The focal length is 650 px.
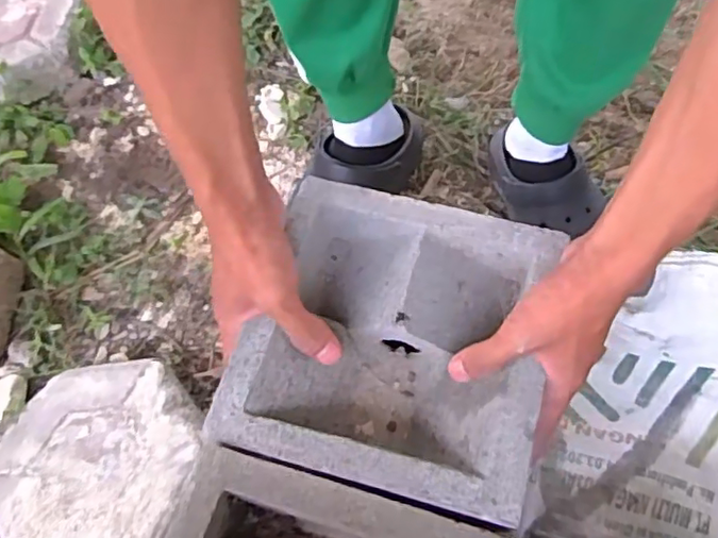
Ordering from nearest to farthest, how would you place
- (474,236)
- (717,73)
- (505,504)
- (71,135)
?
(717,73)
(505,504)
(474,236)
(71,135)

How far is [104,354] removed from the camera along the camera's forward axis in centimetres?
74.4

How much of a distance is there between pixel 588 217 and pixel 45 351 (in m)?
0.603

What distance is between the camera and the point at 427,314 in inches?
17.54

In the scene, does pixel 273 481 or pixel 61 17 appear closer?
pixel 273 481

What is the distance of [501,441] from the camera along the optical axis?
0.393m

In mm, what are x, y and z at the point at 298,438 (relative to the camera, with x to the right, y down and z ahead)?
(-36, 103, 405)

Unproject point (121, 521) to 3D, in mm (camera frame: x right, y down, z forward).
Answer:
(-214, 230, 619)

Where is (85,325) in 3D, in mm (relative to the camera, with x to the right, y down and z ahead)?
(-305, 63, 762)

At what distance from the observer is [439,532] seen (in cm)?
37.5

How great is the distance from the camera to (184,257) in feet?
2.615

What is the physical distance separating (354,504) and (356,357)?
11.0 centimetres

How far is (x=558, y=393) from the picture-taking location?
41.1 centimetres

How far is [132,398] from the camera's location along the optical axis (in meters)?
0.677

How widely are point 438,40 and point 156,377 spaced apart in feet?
1.947

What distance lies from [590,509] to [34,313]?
62.3 cm

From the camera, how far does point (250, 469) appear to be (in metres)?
0.392

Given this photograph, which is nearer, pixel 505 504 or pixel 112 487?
pixel 505 504

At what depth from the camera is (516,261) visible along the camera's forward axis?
0.461 metres

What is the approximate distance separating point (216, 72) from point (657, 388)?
1.878 feet

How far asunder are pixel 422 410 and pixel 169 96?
0.841 ft

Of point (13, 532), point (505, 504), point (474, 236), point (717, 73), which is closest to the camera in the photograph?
point (717, 73)

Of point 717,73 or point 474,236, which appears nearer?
point 717,73
